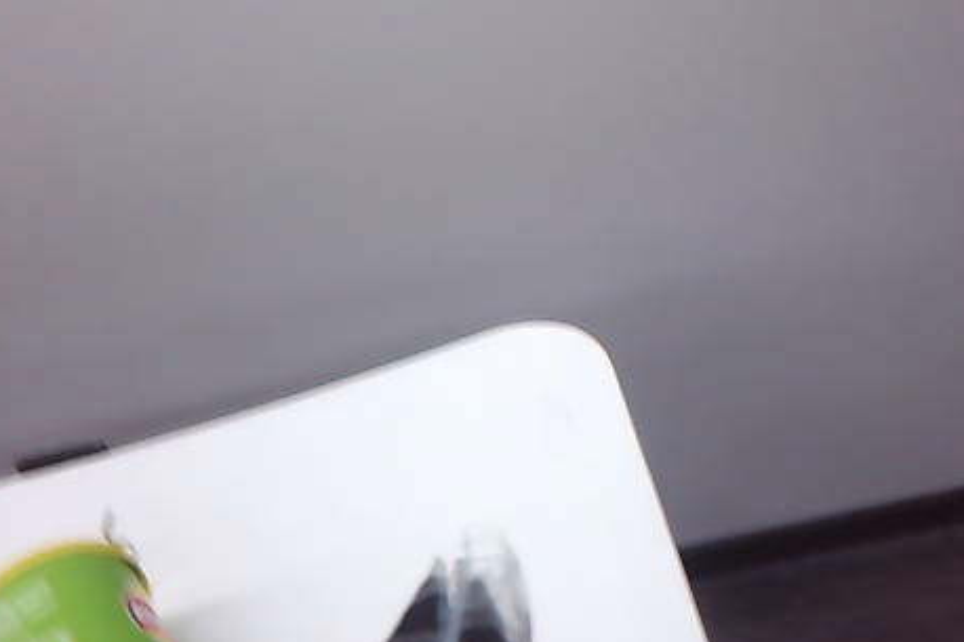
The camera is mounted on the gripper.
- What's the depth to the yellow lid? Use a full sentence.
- The yellow lid is at a depth of 37.0 cm.
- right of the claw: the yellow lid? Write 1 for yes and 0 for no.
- 0
